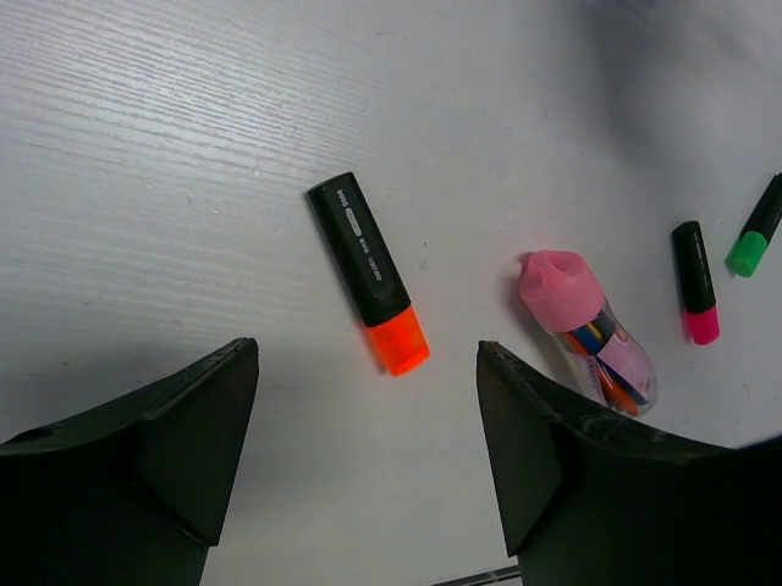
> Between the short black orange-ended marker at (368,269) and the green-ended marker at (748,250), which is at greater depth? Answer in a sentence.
The farther one is the green-ended marker.
